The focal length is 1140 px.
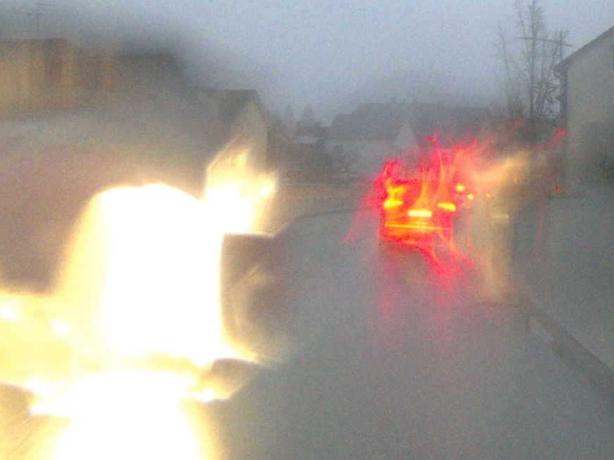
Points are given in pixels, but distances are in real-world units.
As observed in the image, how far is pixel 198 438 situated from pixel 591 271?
546 inches

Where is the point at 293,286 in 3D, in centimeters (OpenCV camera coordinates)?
(-18, 75, 1587)

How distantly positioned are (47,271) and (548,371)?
450 cm

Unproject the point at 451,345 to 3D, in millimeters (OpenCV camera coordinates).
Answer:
(1352, 1030, 10656)

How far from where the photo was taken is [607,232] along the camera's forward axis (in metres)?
32.8

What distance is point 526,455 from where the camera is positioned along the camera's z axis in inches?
256

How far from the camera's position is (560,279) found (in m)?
17.9

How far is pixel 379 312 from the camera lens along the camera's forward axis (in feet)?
42.8

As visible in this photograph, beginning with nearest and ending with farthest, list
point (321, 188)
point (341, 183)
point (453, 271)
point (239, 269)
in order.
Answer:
point (239, 269), point (453, 271), point (321, 188), point (341, 183)

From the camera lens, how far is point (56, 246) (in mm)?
10551

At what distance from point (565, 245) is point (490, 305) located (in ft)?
36.7

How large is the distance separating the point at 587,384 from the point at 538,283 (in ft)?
29.7

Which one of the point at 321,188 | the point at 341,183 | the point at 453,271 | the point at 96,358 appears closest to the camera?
the point at 96,358

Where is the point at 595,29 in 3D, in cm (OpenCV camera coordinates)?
(1373, -912, 5326)

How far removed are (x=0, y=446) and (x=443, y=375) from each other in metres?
3.77

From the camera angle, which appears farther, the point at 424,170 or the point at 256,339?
the point at 424,170

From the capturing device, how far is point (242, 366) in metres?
9.22

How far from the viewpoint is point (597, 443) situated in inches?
269

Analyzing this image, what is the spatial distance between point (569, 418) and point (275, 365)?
109 inches

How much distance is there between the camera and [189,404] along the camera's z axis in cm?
774

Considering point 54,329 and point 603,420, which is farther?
point 54,329

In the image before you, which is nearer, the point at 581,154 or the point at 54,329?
the point at 54,329

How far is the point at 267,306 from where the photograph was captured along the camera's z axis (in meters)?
13.6
